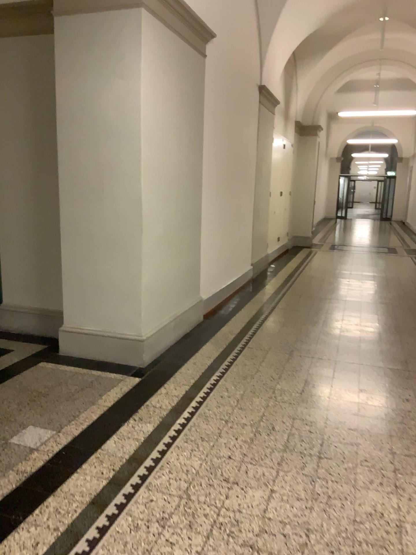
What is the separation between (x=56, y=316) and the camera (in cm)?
458

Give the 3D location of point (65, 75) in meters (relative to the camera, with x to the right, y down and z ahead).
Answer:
(-1.12, -1.54, 3.65)

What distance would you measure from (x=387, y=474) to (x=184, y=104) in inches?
134

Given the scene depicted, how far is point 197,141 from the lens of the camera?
4.60 meters

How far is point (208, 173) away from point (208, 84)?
2.86ft

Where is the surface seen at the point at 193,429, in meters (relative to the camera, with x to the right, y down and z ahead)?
(-0.09, 0.99, 2.92)

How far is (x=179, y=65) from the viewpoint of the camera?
163 inches

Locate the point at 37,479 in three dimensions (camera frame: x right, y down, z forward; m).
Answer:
(-0.88, 1.07, 2.38)

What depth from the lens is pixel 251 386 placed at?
3604 millimetres

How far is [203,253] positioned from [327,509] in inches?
121

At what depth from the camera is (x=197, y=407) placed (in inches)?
127

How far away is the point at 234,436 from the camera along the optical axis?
2867 millimetres

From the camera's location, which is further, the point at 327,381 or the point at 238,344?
the point at 238,344

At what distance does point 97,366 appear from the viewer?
3842mm

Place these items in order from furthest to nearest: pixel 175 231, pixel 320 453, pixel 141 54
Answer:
1. pixel 175 231
2. pixel 141 54
3. pixel 320 453

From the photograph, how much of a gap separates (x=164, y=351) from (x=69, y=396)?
1132mm

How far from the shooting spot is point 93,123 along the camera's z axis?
3.65 meters

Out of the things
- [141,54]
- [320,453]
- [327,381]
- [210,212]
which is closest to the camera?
[320,453]

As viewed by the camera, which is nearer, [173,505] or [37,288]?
[173,505]

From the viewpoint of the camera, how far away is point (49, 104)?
4199 mm

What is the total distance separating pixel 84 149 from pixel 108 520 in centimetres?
270

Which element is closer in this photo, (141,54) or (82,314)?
(141,54)

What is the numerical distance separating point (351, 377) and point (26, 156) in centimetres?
353
